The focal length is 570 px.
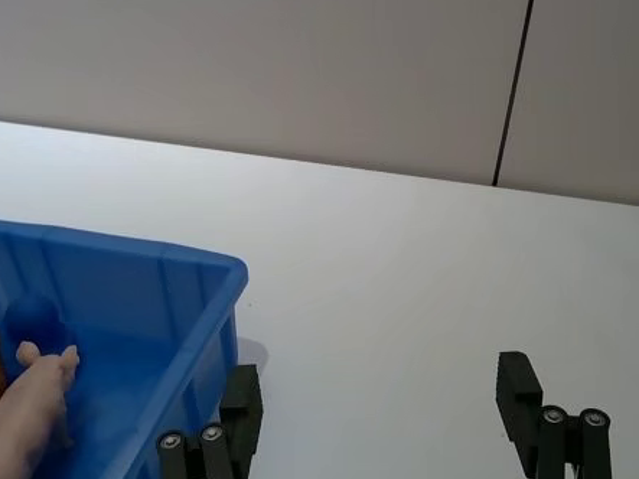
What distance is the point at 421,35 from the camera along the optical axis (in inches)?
18.76

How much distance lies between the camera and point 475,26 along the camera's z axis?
461 mm

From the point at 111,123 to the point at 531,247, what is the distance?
43.4cm

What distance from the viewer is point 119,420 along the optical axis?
32.0 centimetres

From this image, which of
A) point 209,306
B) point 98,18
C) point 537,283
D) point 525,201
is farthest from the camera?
point 98,18

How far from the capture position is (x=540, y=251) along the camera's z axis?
0.45 m

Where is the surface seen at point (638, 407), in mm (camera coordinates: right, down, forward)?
(189, 100, 323)

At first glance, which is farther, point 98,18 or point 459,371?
point 98,18

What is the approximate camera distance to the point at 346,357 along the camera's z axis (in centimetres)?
36.2

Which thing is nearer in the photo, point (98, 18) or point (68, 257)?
point (68, 257)

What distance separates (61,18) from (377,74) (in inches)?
12.03

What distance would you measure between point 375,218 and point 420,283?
87 millimetres

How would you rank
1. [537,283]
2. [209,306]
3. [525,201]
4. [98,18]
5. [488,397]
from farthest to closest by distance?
[98,18] → [525,201] → [537,283] → [488,397] → [209,306]

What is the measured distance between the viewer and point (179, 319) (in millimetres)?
348

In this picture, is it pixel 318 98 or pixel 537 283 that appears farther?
pixel 318 98

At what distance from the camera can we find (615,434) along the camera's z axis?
309mm

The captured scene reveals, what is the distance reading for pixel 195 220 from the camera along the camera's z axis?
480 mm

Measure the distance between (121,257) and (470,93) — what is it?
32.6cm

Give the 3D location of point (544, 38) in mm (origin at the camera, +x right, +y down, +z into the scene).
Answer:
(185, -166, 451)

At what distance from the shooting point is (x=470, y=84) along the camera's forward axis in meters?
0.49

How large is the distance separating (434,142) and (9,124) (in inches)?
17.38

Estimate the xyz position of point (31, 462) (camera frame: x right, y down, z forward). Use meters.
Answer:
(-0.126, 0.097, 0.258)

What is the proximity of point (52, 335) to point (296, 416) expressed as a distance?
15.1cm
